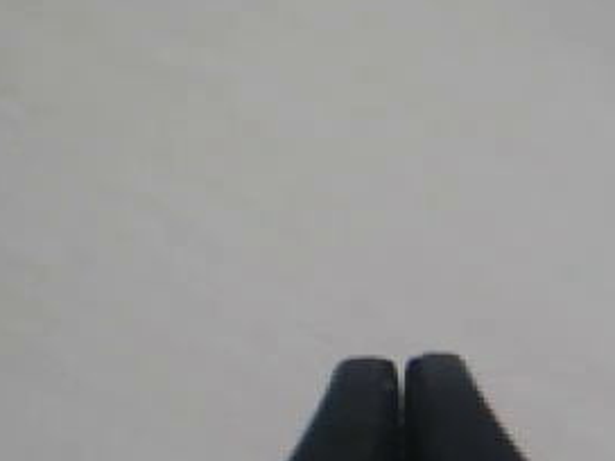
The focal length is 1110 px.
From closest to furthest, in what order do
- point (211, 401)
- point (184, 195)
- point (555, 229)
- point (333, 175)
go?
point (211, 401), point (184, 195), point (333, 175), point (555, 229)

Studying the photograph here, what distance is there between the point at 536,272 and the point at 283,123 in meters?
0.109

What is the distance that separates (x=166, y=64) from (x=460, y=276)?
128mm

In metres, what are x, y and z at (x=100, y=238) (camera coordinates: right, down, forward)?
(-0.060, 0.002, 0.334)

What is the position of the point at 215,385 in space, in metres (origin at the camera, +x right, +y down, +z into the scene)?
(-0.025, 0.043, 0.320)

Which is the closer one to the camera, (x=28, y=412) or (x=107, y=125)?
(x=28, y=412)

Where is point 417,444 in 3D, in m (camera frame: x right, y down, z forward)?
(0.010, 0.018, 0.098)

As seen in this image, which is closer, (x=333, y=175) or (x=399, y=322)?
(x=399, y=322)

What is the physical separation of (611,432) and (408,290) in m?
0.084

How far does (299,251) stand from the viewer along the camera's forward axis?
1.201 feet

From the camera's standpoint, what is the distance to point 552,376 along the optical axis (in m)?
0.383

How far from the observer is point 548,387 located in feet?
1.244

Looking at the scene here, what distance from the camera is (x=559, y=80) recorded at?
51.3 centimetres

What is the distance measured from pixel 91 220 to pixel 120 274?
0.79 inches

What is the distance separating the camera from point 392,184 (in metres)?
0.409

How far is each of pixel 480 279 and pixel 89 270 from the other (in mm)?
144

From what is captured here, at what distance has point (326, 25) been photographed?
45.4 centimetres

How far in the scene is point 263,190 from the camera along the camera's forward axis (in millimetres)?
376

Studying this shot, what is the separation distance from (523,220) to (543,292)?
0.114ft

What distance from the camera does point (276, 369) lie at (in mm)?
333

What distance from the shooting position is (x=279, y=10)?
44.7 centimetres

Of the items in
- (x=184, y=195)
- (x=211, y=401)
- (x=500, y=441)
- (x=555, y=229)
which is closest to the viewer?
(x=500, y=441)
